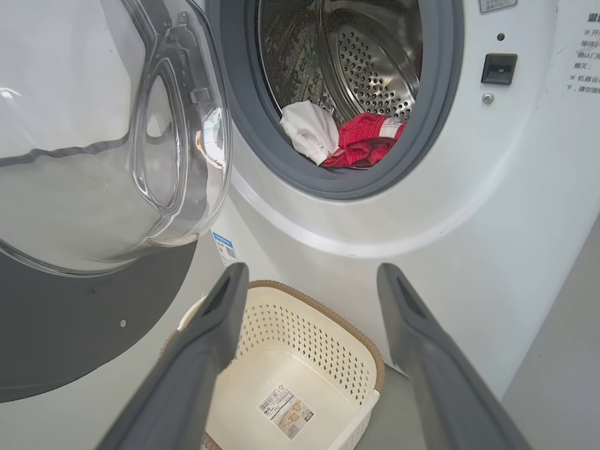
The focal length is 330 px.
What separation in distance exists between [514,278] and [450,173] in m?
0.119

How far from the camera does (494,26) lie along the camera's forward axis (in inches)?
9.68

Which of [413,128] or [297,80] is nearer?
[413,128]

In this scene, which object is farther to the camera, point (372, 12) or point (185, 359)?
point (372, 12)

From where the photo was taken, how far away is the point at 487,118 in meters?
0.276

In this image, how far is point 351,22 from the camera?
0.695 metres

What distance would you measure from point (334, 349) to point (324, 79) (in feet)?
1.922

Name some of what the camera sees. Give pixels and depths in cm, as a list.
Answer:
- drum (372, 62): 70.0 cm

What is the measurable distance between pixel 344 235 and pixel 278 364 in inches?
11.47

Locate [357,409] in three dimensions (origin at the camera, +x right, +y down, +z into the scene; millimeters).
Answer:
(90, 293, 492)

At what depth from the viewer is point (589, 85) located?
210 mm

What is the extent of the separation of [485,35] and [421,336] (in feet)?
0.891

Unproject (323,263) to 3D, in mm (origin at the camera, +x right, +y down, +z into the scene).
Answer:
(35, 60, 498)

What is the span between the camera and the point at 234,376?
0.570m

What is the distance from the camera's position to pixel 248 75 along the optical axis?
1.637ft

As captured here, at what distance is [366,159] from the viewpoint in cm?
48.4

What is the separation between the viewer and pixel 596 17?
7.62 inches

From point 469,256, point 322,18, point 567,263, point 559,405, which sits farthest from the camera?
point 322,18
